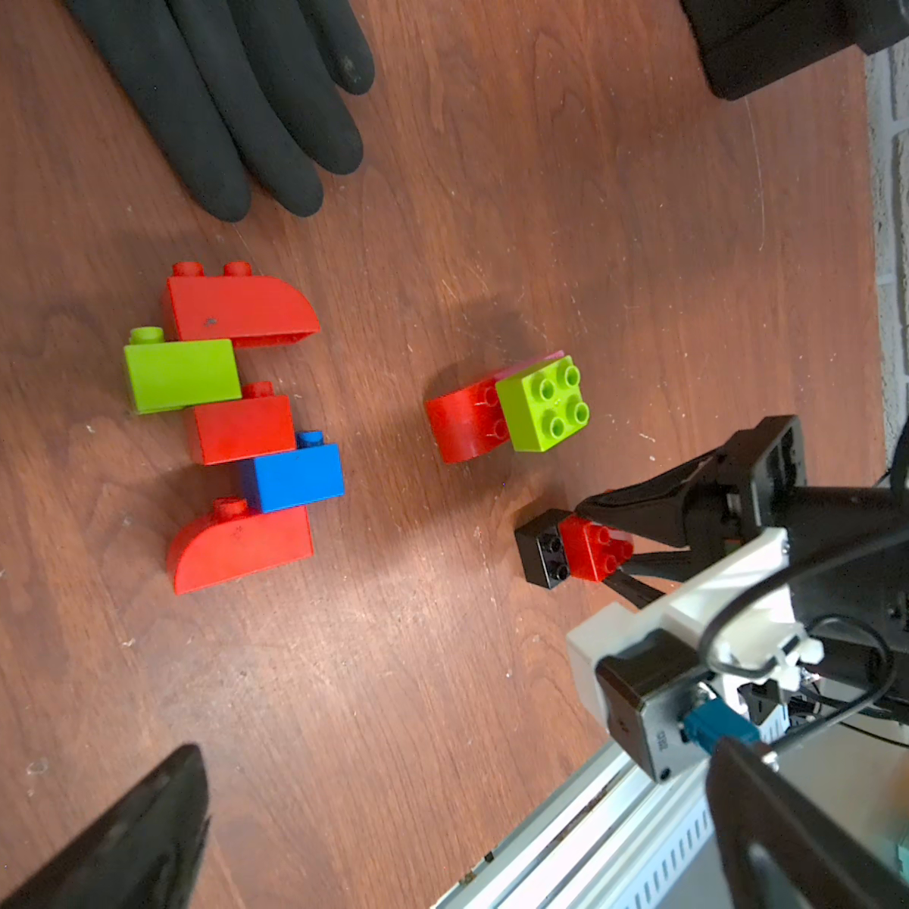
Suppose the plain red brick at (243, 432) is pushed on its right side, camera view. Does it slide toward the rounded red brick at (463, 420)?

no

If the lime green square brick at (544, 404)'s image x-coordinate (increasing rightward) were mistakenly reported using the blue brick at (292, 476)'s, would the value be too small or too large?

too small

If the rounded red brick at (463, 420) slid steadily leftward across the picture while the curved red brick at (239, 310) stayed put, would their side-to-side gap shrink at first?

yes

If the curved red brick at (239, 310) started tipping sideways toward the lime green square brick at (544, 404), which side of the curved red brick at (239, 310), right or left as the camera sees it, would need a brace?

right

